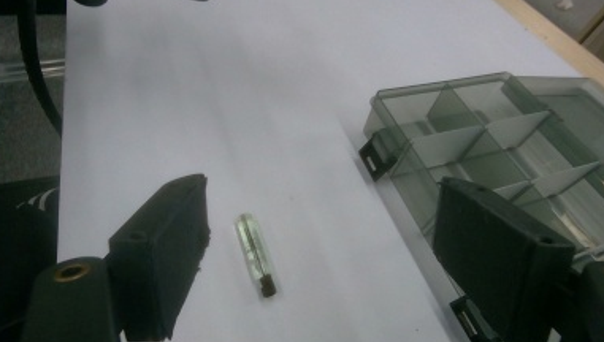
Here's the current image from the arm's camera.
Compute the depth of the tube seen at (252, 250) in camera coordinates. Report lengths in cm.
20.6
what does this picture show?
a robot gripper's dark jaws are over a white surface with a small clear tube-like item and a see-through plastic box with compartments.
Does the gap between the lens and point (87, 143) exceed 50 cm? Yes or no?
No
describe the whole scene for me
two dark gripper jaws reach in over a white work surface, with a small clear tube-shaped item lying between them. a see-through compartment box with dark latches sits on the right. a black cable hangs down at the upper left, and there's a strip of wood at the upper right.
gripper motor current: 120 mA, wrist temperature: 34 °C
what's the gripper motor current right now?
the gripper motor current is 120 mA.
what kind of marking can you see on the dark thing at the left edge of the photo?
a few pale curved stripes
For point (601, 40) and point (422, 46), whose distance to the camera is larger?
point (601, 40)
